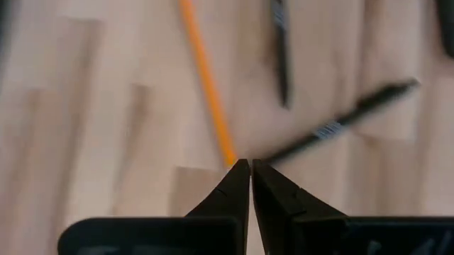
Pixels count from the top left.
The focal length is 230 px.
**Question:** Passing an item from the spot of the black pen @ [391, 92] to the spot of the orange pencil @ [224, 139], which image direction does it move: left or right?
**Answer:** Left

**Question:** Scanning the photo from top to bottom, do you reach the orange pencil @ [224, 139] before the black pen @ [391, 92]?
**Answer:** No

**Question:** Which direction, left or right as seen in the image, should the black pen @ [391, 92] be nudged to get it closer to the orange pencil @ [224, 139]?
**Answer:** Left

